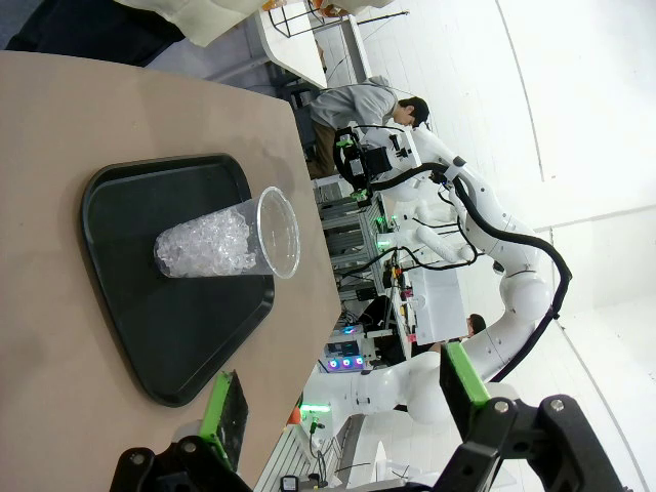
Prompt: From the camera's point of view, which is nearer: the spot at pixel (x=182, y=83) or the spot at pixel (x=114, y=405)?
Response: From the camera's viewpoint, the closer of the spot at pixel (x=182, y=83) and the spot at pixel (x=114, y=405) is the spot at pixel (x=114, y=405).

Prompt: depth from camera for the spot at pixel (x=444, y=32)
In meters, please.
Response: Relative to the camera, the spot at pixel (x=444, y=32) sits at a depth of 3.342 m.

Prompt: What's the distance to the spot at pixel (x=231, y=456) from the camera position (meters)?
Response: The spot at pixel (x=231, y=456) appears at a camera distance of 0.110 m.

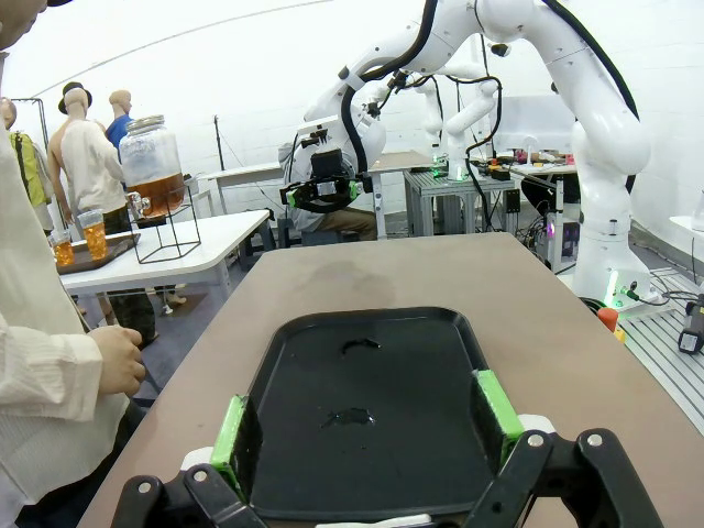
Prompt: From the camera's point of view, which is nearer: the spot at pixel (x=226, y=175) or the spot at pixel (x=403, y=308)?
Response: From the camera's viewpoint, the closer of the spot at pixel (x=226, y=175) and the spot at pixel (x=403, y=308) is the spot at pixel (x=403, y=308).

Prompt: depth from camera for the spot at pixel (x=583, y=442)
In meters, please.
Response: Relative to the camera, the spot at pixel (x=583, y=442) sits at a depth of 0.095 m.

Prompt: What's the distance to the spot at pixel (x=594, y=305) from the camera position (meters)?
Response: The spot at pixel (x=594, y=305) appears at a camera distance of 0.736 m.

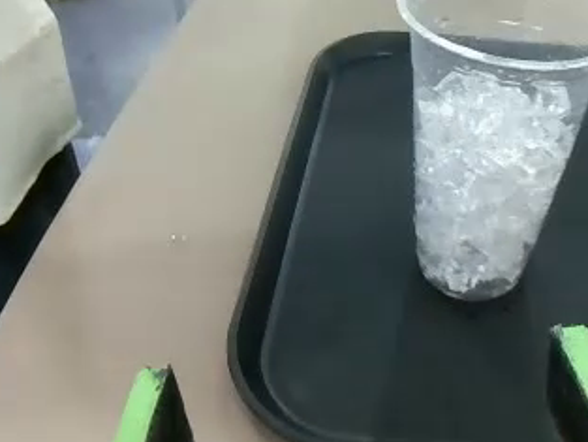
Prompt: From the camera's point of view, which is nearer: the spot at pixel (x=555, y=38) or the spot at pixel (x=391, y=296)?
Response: From the camera's viewpoint, the closer of the spot at pixel (x=555, y=38) and the spot at pixel (x=391, y=296) is the spot at pixel (x=555, y=38).

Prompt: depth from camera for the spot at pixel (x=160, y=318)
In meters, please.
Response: Relative to the camera, the spot at pixel (x=160, y=318) sits at a depth of 0.339 m.

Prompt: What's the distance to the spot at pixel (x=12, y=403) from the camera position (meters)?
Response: The spot at pixel (x=12, y=403) appears at a camera distance of 0.301 m.

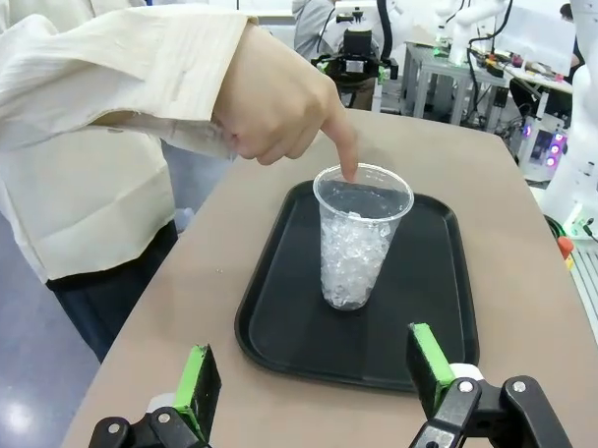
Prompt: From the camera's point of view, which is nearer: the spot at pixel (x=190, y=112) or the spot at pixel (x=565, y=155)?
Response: From the camera's viewpoint, the closer of the spot at pixel (x=190, y=112) and the spot at pixel (x=565, y=155) is the spot at pixel (x=190, y=112).

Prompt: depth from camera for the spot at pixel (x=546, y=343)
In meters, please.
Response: Relative to the camera, the spot at pixel (x=546, y=343) sits at a depth of 0.355 m.

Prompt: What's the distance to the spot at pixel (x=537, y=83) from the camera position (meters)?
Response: The spot at pixel (x=537, y=83) appears at a camera distance of 1.934 m.

